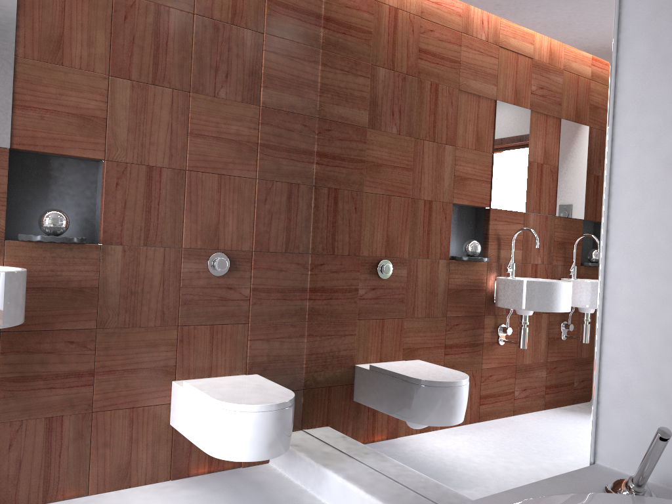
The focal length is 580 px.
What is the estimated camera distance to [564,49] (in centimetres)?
165

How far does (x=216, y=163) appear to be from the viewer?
244 cm

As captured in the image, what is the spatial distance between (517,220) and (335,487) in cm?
122

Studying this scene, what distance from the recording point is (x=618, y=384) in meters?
1.51

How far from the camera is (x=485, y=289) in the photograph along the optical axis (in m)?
1.85

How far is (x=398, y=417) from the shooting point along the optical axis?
2.17 meters

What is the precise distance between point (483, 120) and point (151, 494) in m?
1.84

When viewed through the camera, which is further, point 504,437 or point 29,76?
point 29,76

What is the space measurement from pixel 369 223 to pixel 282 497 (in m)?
1.13

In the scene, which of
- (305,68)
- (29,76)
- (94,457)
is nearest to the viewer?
(29,76)

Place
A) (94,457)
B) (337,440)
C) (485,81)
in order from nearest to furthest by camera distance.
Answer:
(485,81), (94,457), (337,440)

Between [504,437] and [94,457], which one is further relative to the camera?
[94,457]

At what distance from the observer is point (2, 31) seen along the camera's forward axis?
1.98 meters

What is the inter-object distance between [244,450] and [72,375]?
72 cm

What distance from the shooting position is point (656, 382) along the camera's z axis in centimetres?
143

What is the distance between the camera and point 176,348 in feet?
7.80

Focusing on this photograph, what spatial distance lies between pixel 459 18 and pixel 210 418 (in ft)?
5.37

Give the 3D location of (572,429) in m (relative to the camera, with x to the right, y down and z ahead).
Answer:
(0.64, 0.48, 1.59)

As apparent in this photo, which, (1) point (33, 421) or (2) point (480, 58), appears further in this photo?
(1) point (33, 421)

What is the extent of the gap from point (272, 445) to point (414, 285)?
0.76m

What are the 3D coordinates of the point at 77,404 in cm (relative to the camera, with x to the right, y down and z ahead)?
(-96, 57, 217)

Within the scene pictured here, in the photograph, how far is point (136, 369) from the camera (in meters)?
2.29

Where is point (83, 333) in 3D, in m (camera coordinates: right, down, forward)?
(-0.94, 0.30, 2.17)
